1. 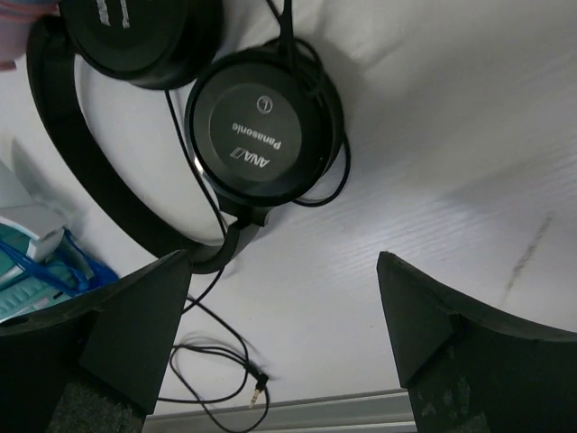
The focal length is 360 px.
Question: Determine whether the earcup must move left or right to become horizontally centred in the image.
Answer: Right.

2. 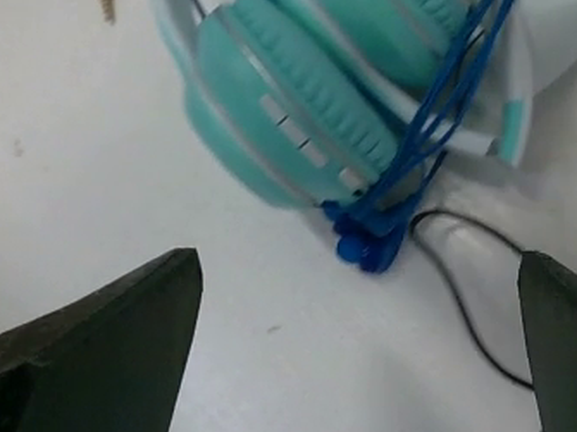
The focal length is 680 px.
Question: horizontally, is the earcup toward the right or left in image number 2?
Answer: Right.

